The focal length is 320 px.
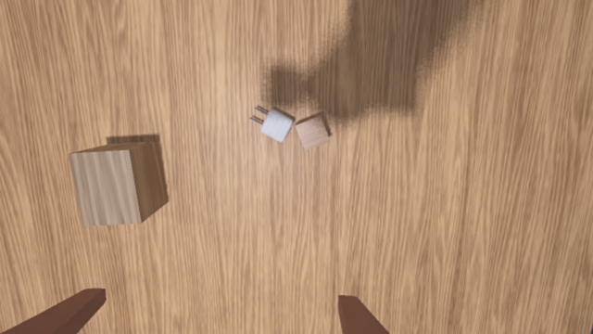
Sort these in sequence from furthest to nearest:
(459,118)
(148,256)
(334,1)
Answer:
1. (148,256)
2. (459,118)
3. (334,1)

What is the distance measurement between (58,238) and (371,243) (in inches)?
15.82

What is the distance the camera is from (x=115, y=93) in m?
0.368

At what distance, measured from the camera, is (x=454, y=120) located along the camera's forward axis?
373 mm

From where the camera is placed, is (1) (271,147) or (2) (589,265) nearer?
(1) (271,147)

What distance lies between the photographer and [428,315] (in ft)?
1.404

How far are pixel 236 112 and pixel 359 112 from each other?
0.144 m

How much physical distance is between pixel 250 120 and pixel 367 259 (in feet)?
0.759

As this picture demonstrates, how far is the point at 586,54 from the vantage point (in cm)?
35.7

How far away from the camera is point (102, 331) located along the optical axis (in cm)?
43.5

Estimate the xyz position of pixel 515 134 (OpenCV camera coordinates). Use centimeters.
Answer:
(26.1, -3.9, 37.6)

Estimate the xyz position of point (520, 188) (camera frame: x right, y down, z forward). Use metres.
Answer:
(0.276, 0.027, 0.390)

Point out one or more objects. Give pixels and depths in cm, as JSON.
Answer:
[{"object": "block", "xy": [312, 132], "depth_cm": 34.7}, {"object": "charger", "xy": [275, 124], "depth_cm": 35.2}]

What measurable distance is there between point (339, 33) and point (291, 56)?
5.9cm

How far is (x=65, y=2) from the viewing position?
0.348 meters

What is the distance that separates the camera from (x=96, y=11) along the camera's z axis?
0.350m

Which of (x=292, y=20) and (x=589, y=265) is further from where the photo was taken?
(x=589, y=265)

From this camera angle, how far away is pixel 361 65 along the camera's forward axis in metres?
0.361
